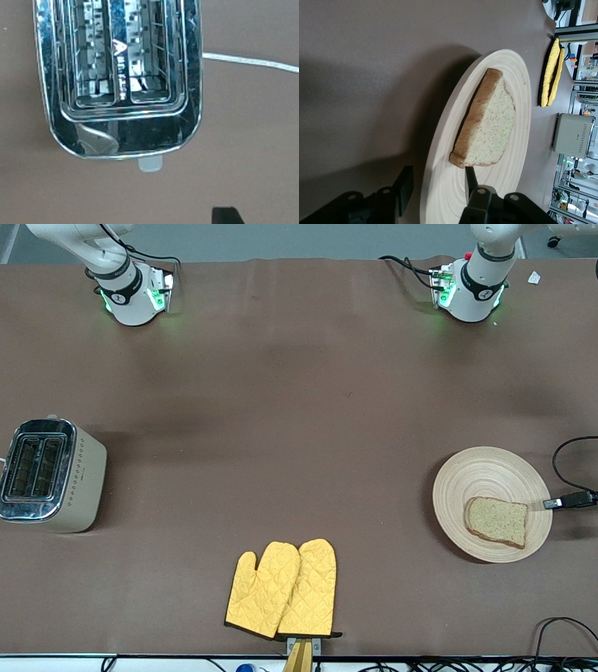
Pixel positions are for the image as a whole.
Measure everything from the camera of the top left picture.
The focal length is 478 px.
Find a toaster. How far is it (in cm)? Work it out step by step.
Pixel: (118, 29)
Edges: (35, 34), (200, 19)
Span in pixels = sqrt((200 - 35)^2 + (34 - 19)^2) = 166 px
True span: about 15.5 cm
Distance from the camera = focal length * true span / span in pixels = 478 * 15.5 / 166 = 44.6 cm
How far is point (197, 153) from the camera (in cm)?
62.9
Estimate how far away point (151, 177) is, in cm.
63.1
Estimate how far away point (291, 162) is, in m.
0.63
